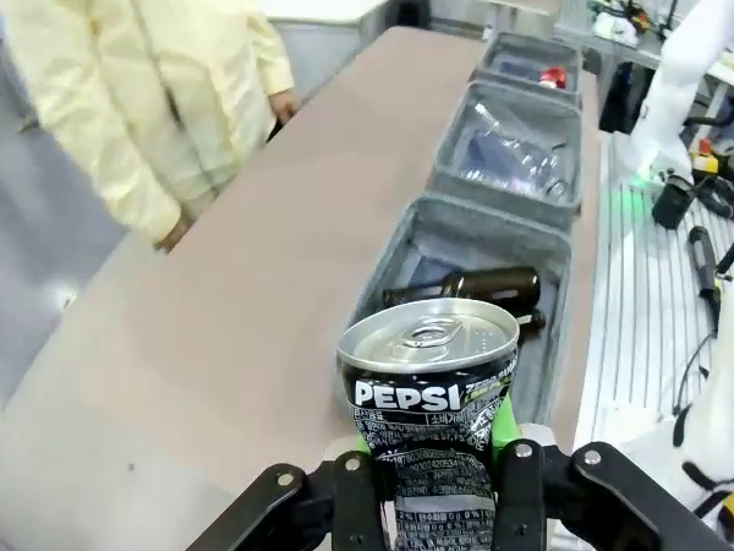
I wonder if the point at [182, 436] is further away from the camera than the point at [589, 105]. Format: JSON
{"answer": false}
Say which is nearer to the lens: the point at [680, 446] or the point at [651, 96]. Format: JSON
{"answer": "point at [680, 446]"}
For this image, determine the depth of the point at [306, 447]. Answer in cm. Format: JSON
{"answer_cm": 44.7}
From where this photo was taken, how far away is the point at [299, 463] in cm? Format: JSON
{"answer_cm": 43.5}
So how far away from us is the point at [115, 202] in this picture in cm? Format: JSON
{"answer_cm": 59.6}
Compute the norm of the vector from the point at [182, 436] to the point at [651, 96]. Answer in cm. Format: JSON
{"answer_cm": 113.3}
